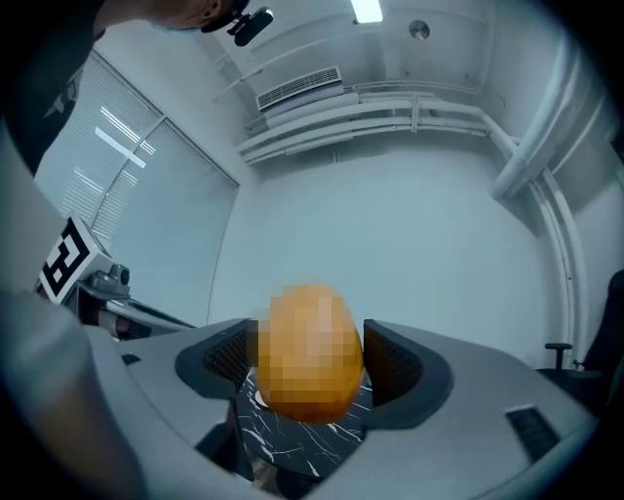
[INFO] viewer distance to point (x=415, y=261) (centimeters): 98.0
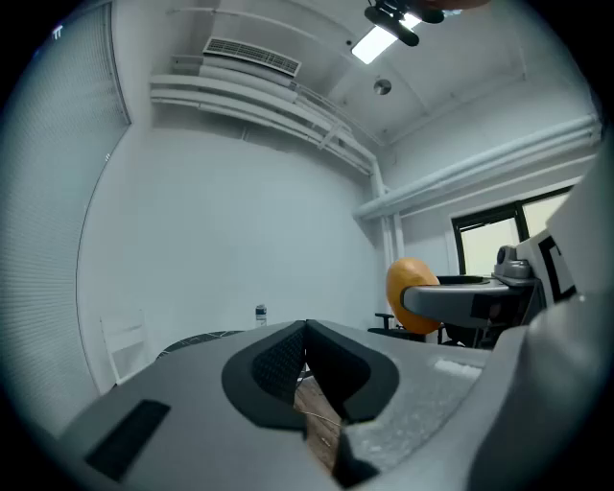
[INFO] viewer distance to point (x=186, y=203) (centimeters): 100.8
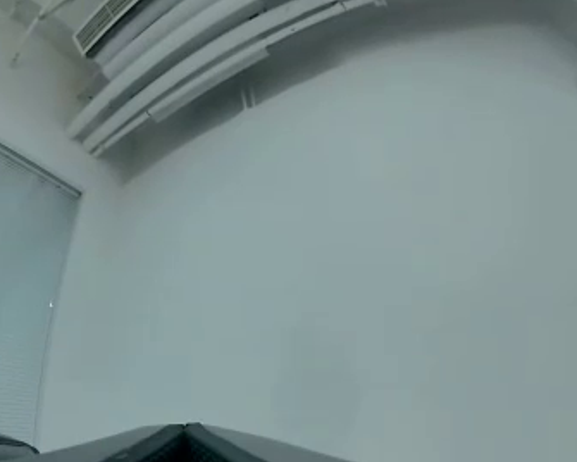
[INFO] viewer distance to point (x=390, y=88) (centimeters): 124.5
